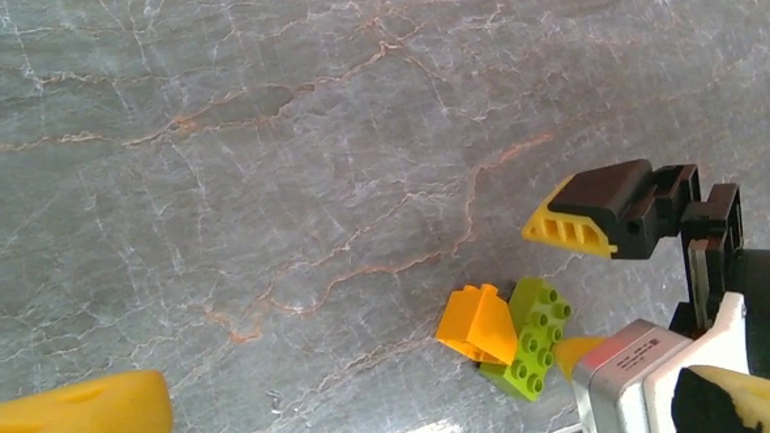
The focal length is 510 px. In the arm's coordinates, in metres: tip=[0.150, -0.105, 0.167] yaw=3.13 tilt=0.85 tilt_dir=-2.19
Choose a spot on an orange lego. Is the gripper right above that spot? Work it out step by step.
Orange lego: pixel (477, 325)
Going straight down, the gripper lands at: (225, 348)
Error right in the picture ≈ 0.116 m
Error up in the picture ≈ 0.008 m
Picture right, in the arm's axes = (cos(yaw), sin(yaw)) = (cos(3.13), sin(3.13)) = (-1.000, 0.012)
Picture up, in the arm's axes = (-sin(yaw), cos(yaw)) = (-0.012, -1.000)
Move = error right * picture right + error up * picture up = 0.116 * (-1.000, 0.012) + 0.008 * (-0.012, -1.000) = (-0.116, -0.007) m
Goal = tip + move = (0.150, -0.105) + (-0.116, -0.007) = (0.034, -0.112) m
Length of the move = sqrt((-0.116)^2 + (-0.007)^2) = 0.116 m
Lined up (within 0.02 m)? 0.116 >= 0.02, so no
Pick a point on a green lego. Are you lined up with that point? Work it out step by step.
Green lego: pixel (540, 313)
Going straight down, the gripper lands at: (225, 348)
Error right in the picture ≈ 0.165 m
Error up in the picture ≈ 0.013 m
Picture right, in the arm's axes = (cos(yaw), sin(yaw)) = (cos(3.13), sin(3.13)) = (-1.000, 0.012)
Picture up, in the arm's axes = (-sin(yaw), cos(yaw)) = (-0.012, -1.000)
Move = error right * picture right + error up * picture up = 0.165 * (-1.000, 0.012) + 0.013 * (-0.012, -1.000) = (-0.165, -0.011) m
Goal = tip + move = (0.150, -0.105) + (-0.165, -0.011) = (-0.015, -0.116) m
Length of the move = sqrt((-0.165)^2 + (-0.011)^2) = 0.165 m
Lined up (within 0.02 m)? 0.165 >= 0.02, so no
